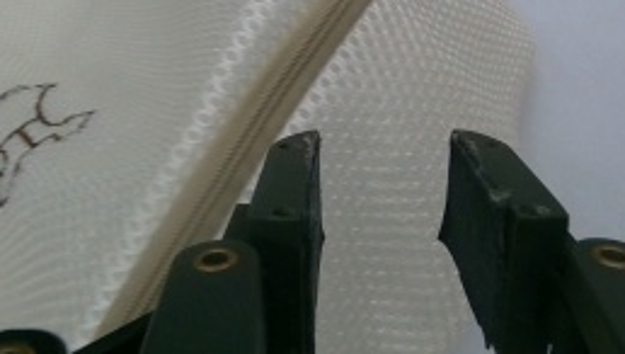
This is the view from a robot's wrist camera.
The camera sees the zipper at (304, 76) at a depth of 15.1 cm.
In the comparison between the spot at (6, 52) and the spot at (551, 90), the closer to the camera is the spot at (551, 90).
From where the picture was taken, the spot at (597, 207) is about 17.8 cm away.
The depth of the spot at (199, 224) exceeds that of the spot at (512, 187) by 6.6 cm.
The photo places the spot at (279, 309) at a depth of 7.8 cm.
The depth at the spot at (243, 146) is 14.9 cm.
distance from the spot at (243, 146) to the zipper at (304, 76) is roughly 2.6 cm
